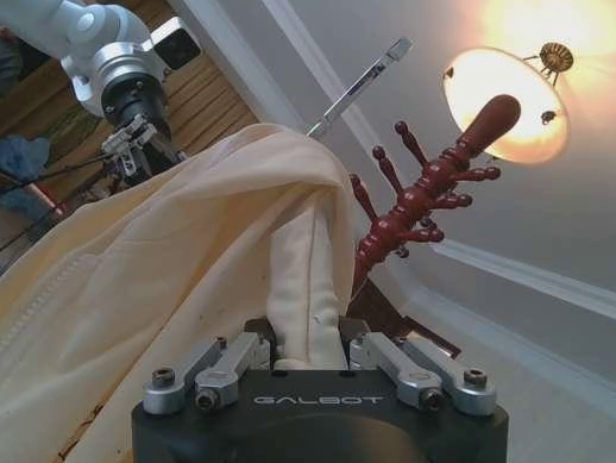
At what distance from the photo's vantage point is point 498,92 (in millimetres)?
1792

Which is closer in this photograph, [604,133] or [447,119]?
[604,133]

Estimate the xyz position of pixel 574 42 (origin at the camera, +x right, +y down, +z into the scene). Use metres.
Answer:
(1.058, -0.752, 1.882)

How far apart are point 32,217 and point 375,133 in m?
2.917

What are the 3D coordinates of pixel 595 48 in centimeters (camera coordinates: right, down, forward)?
(110.7, -70.9, 183.5)

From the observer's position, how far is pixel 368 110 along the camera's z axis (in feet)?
11.995

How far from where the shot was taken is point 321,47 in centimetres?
347.2

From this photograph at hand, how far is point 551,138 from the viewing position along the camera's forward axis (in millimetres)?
1789

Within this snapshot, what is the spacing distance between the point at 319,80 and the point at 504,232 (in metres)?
1.790

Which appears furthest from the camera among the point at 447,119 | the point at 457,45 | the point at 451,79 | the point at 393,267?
the point at 393,267

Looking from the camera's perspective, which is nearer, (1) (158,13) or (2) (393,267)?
(1) (158,13)

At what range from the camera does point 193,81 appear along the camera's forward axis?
4672mm

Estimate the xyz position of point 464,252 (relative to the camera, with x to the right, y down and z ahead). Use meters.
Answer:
(1.349, 0.184, 4.115)

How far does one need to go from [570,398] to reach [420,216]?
350.0 centimetres

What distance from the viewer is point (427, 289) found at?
556.7cm

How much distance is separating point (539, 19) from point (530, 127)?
1.618 ft

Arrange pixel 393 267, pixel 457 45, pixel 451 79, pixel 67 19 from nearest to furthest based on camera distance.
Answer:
pixel 67 19 → pixel 451 79 → pixel 457 45 → pixel 393 267

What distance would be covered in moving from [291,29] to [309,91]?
607 mm

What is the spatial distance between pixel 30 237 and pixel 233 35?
245.4 centimetres

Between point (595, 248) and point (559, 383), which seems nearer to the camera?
point (595, 248)

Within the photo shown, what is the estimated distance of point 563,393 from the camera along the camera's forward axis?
12.562ft

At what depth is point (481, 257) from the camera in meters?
3.950

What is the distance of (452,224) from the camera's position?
4.000 metres
